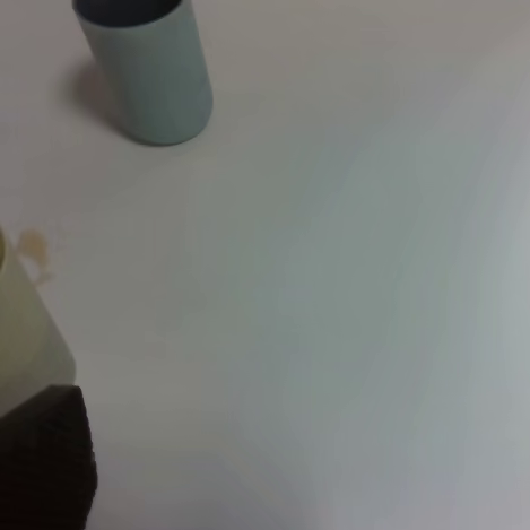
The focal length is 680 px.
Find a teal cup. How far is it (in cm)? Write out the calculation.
Location: (148, 69)
Edge pixels: (105, 77), (202, 51)
Span in the image = √((202 - 105)² + (77 - 51)²) = 100 px
Physical span ≈ 6.1 cm
Distance from the camera = focal length · physical span / span in the image = 680 · 6.1 / 100 = 41.5 cm
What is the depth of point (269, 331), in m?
0.380
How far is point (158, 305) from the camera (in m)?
0.392
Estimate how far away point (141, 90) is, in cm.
42.0
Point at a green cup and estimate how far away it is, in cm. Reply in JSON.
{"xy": [22, 328], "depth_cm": 29.8}
